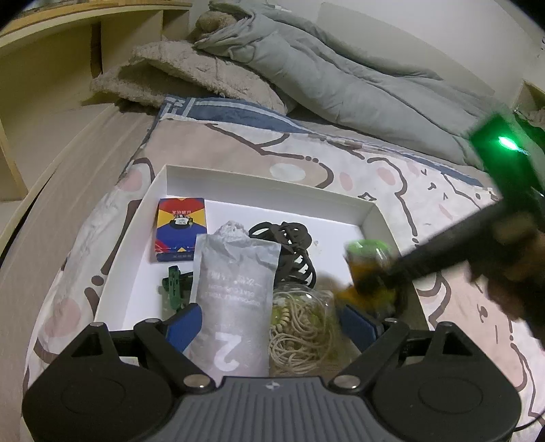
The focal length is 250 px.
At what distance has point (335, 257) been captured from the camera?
12.99 inches

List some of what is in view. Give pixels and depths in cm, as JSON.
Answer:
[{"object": "grey pouch", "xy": [234, 299], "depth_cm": 19.7}, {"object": "colourful card pack", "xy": [180, 235], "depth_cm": 26.8}, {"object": "grey duvet", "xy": [340, 85], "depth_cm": 58.9}, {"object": "green clip", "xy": [175, 287], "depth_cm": 22.4}, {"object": "box", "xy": [265, 185], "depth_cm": 33.9}, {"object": "fluffy pillow", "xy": [185, 75], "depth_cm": 43.9}]

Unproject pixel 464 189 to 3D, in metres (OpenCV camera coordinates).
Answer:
(0.542, -0.166, 0.556)

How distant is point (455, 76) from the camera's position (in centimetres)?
83.6

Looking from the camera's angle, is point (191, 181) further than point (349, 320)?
Yes

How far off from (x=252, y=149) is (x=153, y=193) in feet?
0.77

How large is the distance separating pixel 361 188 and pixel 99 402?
487 mm

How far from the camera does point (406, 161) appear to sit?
0.52 meters

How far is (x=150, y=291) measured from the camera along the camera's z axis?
23.5 cm

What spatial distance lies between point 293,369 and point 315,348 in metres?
0.03

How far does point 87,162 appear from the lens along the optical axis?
0.35 metres

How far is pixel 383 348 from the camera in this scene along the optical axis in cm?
7.5

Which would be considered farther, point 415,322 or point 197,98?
point 197,98

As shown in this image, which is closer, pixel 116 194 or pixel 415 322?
pixel 415 322

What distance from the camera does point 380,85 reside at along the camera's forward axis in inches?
25.61

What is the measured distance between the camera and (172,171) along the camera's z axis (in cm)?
31.2

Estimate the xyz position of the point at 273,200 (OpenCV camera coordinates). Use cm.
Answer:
(0.1, -6.8, 35.5)

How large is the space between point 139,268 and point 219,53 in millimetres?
506
